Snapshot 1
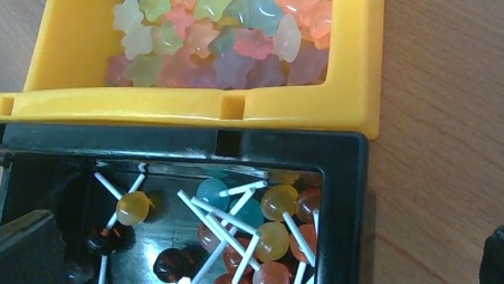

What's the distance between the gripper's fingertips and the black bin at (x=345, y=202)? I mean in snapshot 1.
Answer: 18 mm
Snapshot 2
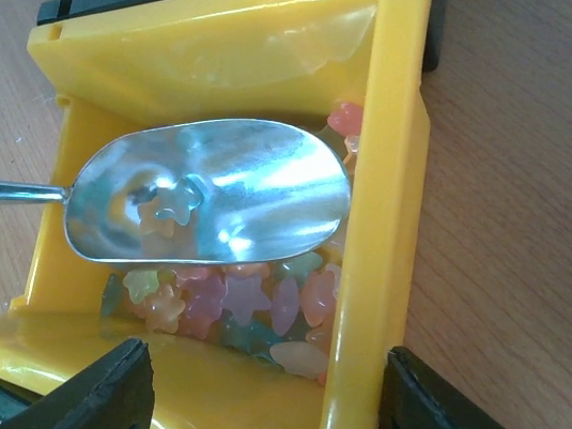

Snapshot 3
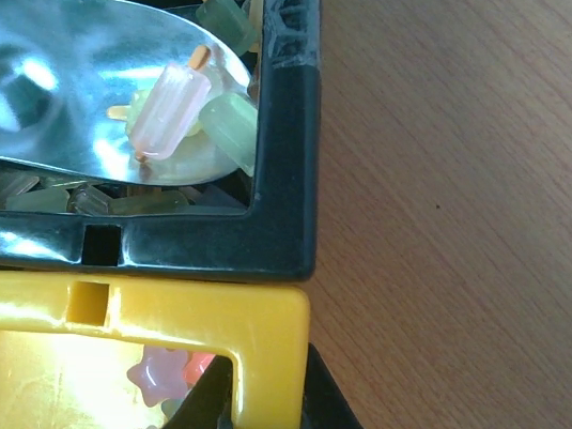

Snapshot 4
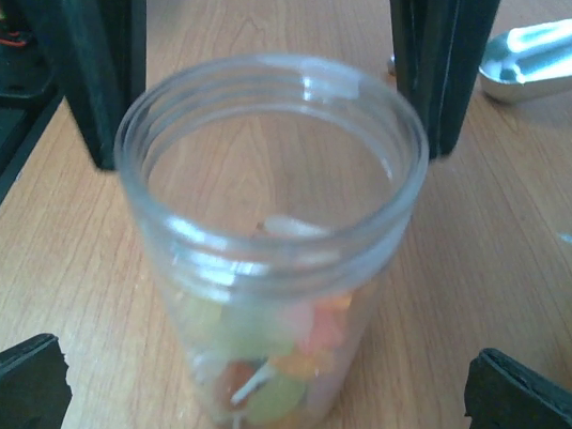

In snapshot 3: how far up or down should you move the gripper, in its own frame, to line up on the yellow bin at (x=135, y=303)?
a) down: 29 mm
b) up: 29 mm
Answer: b) up: 29 mm
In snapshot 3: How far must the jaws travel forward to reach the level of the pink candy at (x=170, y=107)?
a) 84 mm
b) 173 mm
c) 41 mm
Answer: c) 41 mm
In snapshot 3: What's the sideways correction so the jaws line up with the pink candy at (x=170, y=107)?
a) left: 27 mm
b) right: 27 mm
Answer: a) left: 27 mm
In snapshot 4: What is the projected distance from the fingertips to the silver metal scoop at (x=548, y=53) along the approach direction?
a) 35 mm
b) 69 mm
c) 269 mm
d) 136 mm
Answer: c) 269 mm
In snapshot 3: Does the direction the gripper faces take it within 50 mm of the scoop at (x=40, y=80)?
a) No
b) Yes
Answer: a) No
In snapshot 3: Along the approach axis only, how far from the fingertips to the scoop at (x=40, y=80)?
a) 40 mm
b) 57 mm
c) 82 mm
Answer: b) 57 mm
